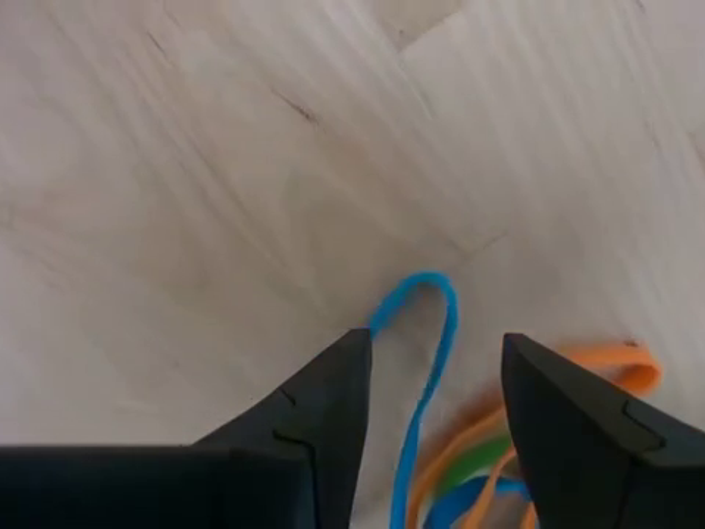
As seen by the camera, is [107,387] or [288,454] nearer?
[288,454]

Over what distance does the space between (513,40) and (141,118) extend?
7.9 centimetres

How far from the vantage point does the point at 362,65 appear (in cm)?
9.9

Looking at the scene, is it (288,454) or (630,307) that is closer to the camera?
(288,454)

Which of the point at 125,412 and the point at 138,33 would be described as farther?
the point at 125,412

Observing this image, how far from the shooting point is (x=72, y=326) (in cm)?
11.4

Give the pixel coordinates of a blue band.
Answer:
(423, 315)

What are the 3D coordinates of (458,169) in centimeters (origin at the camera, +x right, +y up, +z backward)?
(2.4, 2.1, -10.4)

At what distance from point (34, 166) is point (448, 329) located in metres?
0.097

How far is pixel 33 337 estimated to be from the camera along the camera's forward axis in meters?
0.115

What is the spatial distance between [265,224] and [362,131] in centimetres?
2.9

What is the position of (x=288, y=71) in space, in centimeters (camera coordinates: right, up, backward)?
(-1.3, 4.0, -10.0)

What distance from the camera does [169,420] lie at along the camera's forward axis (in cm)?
12.0

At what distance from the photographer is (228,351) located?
0.115 meters

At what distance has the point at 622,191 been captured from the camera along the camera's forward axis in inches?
4.12

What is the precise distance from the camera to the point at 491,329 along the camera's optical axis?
11.3 cm

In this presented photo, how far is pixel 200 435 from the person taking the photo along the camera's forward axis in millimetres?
121

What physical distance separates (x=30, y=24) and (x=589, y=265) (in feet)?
0.422
